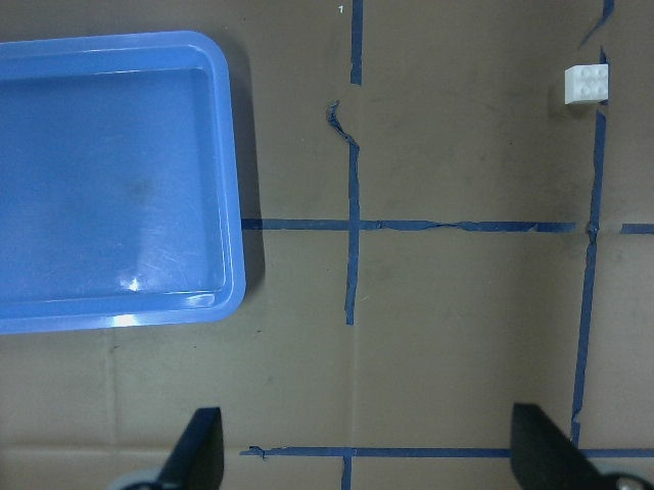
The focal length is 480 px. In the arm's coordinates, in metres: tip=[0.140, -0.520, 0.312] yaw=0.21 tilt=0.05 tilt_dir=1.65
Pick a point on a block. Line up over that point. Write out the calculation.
Block: at (587, 81)
Spot straight below the gripper: (340, 284)
Offset right in the image ~ 0.229 m
Offset up in the image ~ 0.186 m
Image right, in the arm's axes = (cos(yaw), sin(yaw)) = (cos(0.21), sin(0.21)) = (0.978, 0.208)
Image up, in the arm's axes = (-sin(yaw), cos(yaw)) = (-0.208, 0.978)
Move = offset right * image right + offset up * image up = 0.229 * (0.978, 0.208) + 0.186 * (-0.208, 0.978) = (0.185, 0.230) m
New position = tip + move = (0.140, -0.520) + (0.185, 0.230) = (0.325, -0.290) m
Distance to move = sqrt(0.185**2 + 0.230**2) = 0.295 m
Lined up already (within 0.02 m)? 0.295 >= 0.02, so no
